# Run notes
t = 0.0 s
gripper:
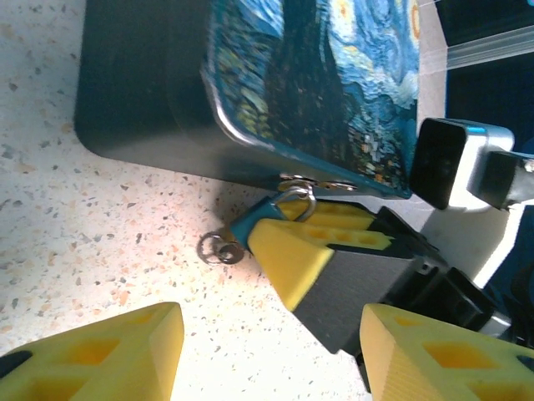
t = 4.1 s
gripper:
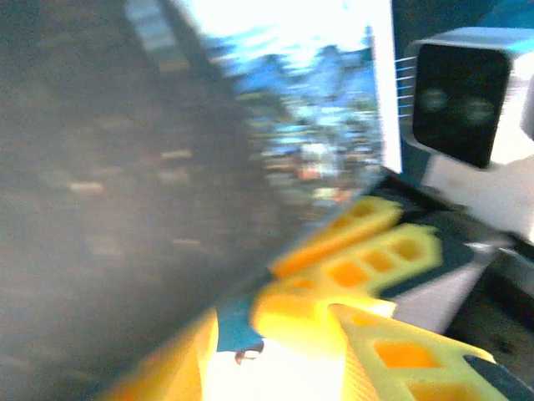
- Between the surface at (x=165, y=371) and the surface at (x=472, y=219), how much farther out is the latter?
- Estimated 7 cm.
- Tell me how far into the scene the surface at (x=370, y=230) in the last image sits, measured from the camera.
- 12 cm from the camera.
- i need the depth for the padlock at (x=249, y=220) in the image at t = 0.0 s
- It's about 16 cm away.
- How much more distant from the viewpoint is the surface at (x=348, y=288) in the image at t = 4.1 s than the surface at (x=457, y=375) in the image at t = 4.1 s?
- 4 cm farther.
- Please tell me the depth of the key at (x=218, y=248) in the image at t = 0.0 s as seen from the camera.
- I'd say 17 cm.
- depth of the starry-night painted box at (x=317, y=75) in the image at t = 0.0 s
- Somewhere near 11 cm.
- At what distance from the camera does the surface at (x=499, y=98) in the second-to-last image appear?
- Approximately 71 cm.
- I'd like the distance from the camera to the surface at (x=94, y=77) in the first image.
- Maybe 11 cm.
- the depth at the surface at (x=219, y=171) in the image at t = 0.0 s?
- 14 cm, roughly.
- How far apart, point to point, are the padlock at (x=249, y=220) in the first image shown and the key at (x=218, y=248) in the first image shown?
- Looks like 3 cm.
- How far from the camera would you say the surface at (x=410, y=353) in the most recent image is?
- Around 7 cm.
